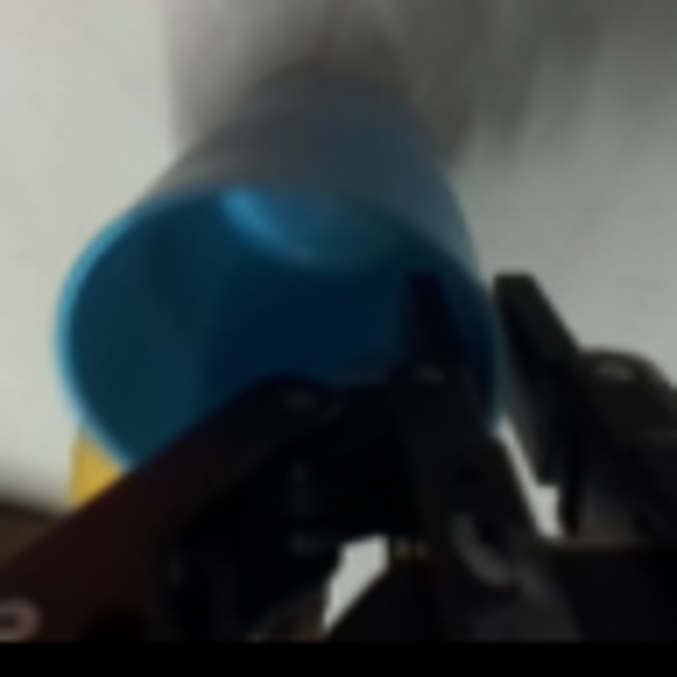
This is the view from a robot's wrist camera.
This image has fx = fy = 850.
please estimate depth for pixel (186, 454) 0.105 m
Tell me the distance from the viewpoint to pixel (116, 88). 0.207 m
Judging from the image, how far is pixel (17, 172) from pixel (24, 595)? 0.162 m
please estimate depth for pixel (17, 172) 0.221 m
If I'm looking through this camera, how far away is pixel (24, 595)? 0.085 m
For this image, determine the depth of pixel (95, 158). 0.218 m
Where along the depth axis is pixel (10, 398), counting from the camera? 0.261 m
